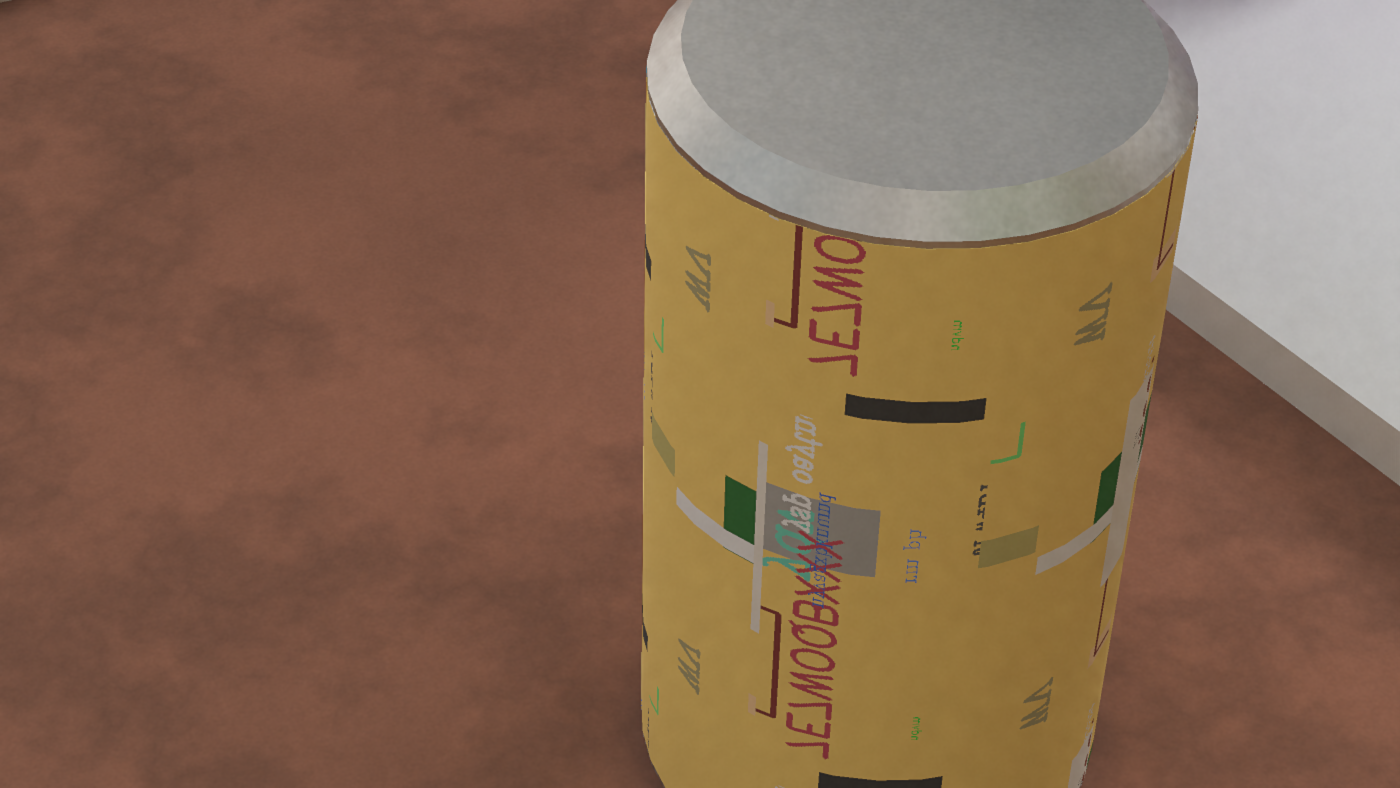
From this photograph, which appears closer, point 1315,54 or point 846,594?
point 846,594

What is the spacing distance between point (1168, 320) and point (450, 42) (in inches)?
6.10

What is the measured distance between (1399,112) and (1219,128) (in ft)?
0.12

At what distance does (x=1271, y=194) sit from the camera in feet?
1.62

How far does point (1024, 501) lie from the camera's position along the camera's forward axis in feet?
1.10

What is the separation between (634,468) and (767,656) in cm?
9.9

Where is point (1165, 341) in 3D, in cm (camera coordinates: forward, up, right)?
(47.8, 0.9, 8.1)

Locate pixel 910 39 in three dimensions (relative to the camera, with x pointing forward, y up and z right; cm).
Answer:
(32.9, 4.2, 2.5)

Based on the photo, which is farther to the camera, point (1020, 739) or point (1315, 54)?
point (1315, 54)

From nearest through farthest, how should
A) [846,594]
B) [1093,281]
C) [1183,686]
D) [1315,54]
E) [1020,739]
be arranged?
1. [1093,281]
2. [846,594]
3. [1020,739]
4. [1183,686]
5. [1315,54]

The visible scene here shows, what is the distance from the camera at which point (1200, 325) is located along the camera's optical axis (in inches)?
18.84

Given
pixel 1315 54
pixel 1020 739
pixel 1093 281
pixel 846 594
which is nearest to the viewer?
pixel 1093 281

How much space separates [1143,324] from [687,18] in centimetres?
6.6

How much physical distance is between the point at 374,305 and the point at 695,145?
174mm

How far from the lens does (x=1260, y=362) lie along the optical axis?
469mm

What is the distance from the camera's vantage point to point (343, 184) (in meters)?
0.51

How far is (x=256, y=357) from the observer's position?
47.0 centimetres

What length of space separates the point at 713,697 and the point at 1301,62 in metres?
0.22

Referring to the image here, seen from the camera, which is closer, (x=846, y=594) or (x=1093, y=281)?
(x=1093, y=281)

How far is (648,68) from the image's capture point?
1.083ft

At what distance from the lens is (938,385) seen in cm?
32.0

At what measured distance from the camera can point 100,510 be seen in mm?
441

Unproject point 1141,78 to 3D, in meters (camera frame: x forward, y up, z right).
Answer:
(0.324, 0.037, 0.052)
